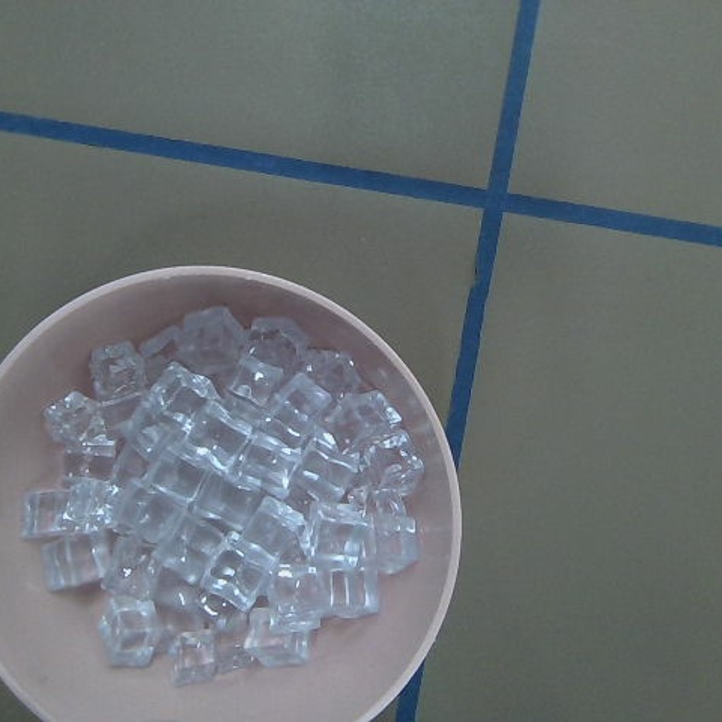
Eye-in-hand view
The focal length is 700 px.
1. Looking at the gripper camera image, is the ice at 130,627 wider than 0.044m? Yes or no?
No.
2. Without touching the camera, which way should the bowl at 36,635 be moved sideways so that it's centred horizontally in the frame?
Right.
